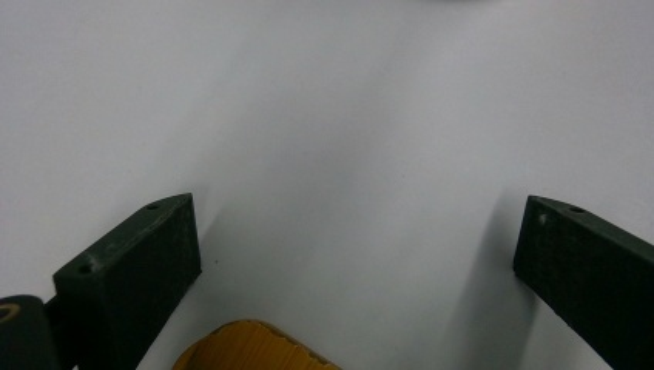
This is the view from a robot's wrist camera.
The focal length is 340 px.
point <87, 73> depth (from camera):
115 mm.
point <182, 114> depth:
110 mm.
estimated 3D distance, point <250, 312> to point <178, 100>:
72 mm.
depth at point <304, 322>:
92 mm.
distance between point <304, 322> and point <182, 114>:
76 mm.
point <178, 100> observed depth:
111 mm.
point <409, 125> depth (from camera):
109 mm.
